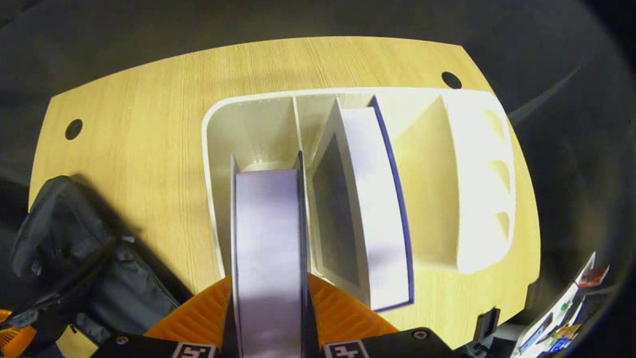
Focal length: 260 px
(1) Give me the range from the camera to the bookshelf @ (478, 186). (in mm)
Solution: Approximately 251 mm
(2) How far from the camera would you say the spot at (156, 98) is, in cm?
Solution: Approximately 39.2 cm
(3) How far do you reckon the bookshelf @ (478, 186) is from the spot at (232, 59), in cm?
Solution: Approximately 47.4 cm
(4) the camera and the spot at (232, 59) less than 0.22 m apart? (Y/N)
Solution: N
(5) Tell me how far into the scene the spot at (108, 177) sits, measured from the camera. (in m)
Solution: Approximately 0.341 m
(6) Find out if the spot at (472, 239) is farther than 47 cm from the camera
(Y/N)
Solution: N
